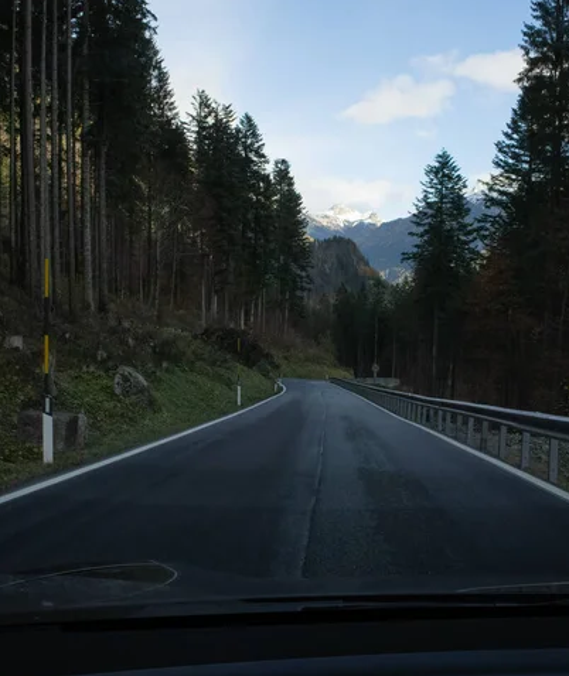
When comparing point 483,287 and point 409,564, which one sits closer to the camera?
point 409,564

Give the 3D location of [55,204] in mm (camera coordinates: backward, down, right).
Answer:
(-26900, -5135, -8749)

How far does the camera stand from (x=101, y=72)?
89.3 ft

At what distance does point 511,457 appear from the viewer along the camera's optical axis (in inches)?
562

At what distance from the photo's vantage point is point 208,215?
54.7m

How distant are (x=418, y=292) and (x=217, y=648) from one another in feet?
180

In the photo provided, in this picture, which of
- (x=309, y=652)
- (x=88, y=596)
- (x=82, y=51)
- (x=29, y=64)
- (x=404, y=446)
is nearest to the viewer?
(x=309, y=652)

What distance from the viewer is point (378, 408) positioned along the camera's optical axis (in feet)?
107

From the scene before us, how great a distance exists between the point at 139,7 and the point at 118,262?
26.7 meters

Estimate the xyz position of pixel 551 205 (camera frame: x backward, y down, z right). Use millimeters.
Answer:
(-30762, -5956, 12016)

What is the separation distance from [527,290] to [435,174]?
921 inches

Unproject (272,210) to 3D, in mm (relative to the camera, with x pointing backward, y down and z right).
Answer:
(-71793, -13263, -1239)

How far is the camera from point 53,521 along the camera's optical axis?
6.86 meters

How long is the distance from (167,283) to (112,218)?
19.7m

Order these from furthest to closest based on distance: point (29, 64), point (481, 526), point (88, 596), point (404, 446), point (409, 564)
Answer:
point (29, 64) → point (404, 446) → point (481, 526) → point (409, 564) → point (88, 596)

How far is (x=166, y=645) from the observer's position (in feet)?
8.78

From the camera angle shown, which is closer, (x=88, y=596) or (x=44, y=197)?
(x=88, y=596)

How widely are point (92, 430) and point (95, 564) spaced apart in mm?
11529

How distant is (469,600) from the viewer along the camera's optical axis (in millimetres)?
3213

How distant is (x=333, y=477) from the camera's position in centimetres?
994

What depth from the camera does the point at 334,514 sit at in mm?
7372

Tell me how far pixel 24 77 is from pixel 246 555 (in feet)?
66.9

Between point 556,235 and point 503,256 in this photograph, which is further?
point 503,256
